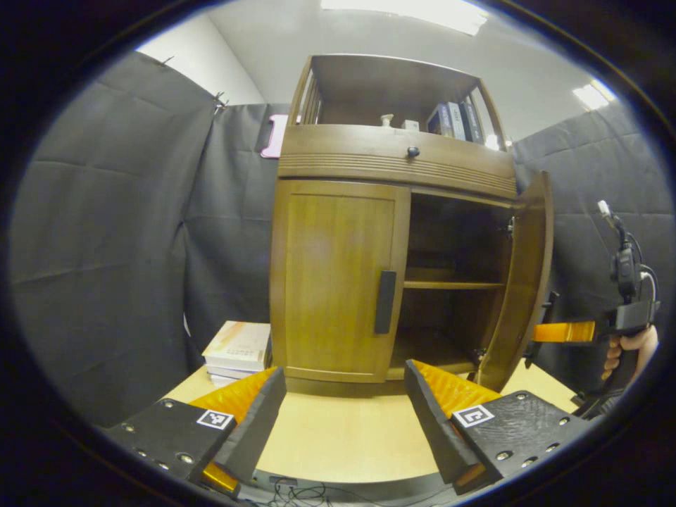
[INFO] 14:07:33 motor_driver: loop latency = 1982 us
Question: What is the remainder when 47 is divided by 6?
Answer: 5

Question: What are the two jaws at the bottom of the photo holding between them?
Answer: Nothing, they are empty

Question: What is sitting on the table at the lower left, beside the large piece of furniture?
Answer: It is a stack of books.

Question: Please tell me the depth of the brown wooden shoe cabinet at (x=384, y=162) as seen from the camera. Measure in inches.
Answer: Depth: 17.8 inches.

Question: Any idea how far the brown wooden shoe cabinet at (x=384, y=162) is from the spot at (x=396, y=251), in inches?
Answer: About 8.9 inches, straight-line.

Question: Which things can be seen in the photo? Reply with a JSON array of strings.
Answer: ["wooden cabinet", "table", "books", "black curtains", "gripper jaws", "ceiling lights", "cables", "hand", "pink object"]

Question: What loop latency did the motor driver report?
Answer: 1982 us

